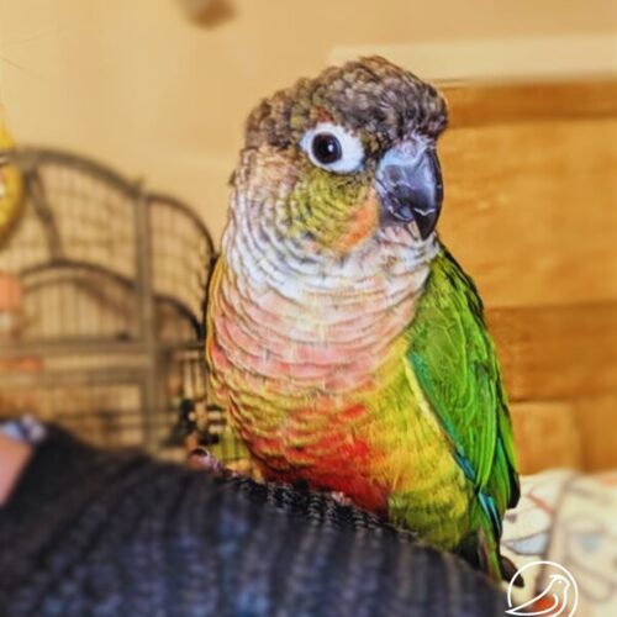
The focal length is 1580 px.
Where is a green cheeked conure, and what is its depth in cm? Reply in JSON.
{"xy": [362, 314], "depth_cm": 47.5}
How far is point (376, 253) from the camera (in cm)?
47.4
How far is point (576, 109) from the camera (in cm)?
51.6
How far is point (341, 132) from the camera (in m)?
0.466
